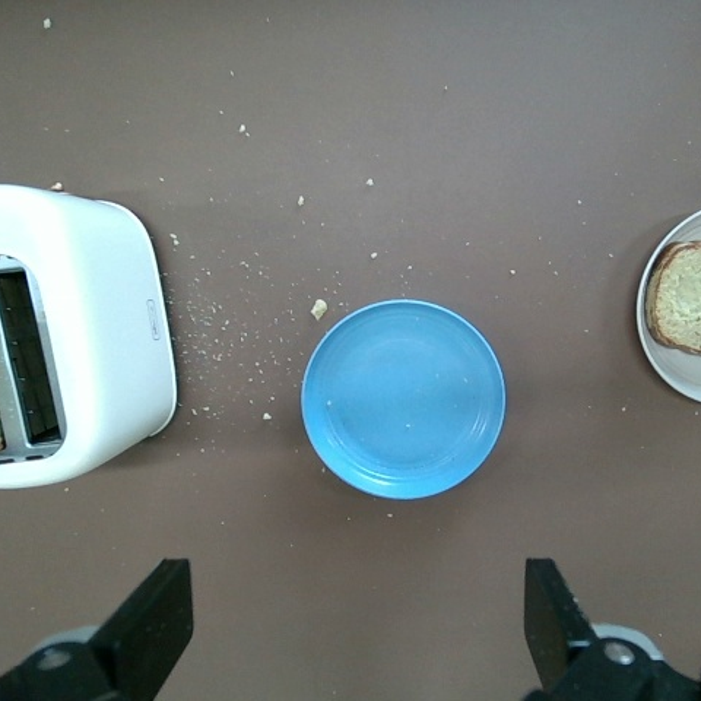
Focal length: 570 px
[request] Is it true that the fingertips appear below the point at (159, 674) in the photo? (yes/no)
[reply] No.
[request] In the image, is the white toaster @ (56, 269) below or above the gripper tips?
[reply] The white toaster @ (56, 269) appears above the gripper tips in the image.
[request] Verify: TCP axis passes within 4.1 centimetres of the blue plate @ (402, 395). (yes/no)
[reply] yes
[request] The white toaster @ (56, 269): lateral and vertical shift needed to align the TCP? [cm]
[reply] 23.1 centimetres left and 10.3 centimetres up, then it's aligned.
